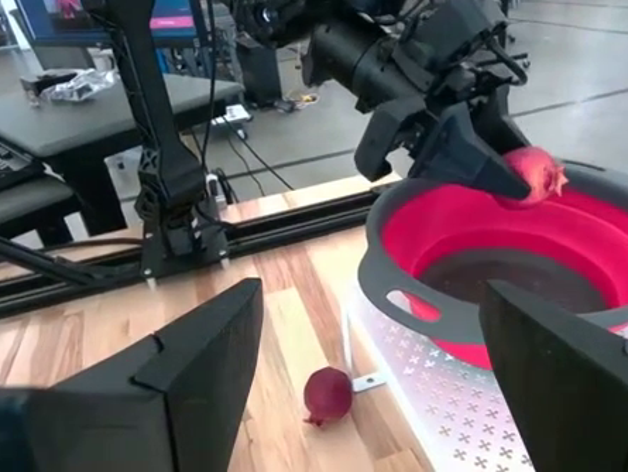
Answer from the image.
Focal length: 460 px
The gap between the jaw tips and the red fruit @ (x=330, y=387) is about 35 centimeters.
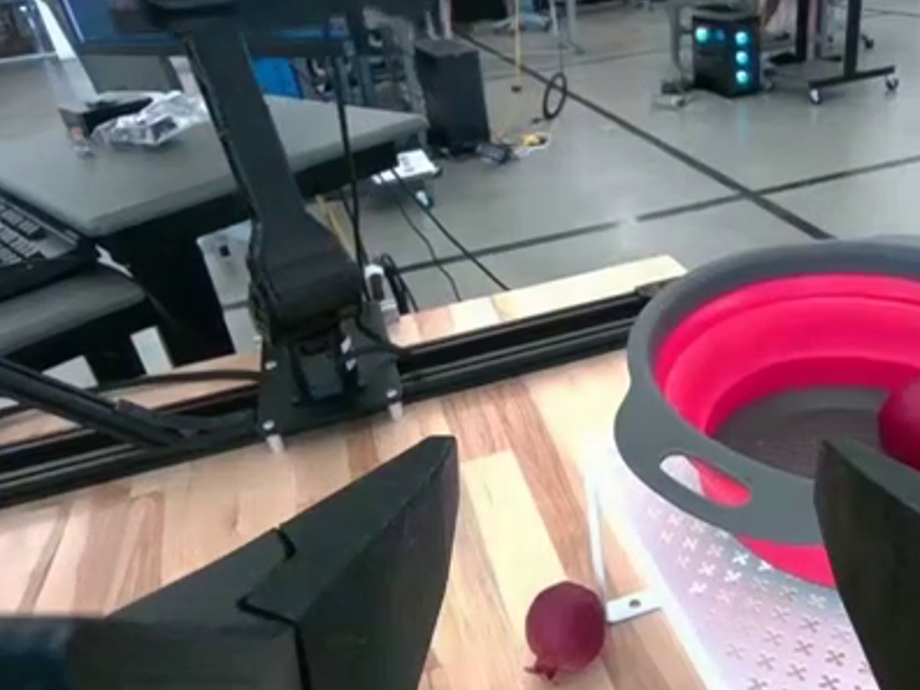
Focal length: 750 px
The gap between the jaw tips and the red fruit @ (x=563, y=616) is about 35 centimeters.
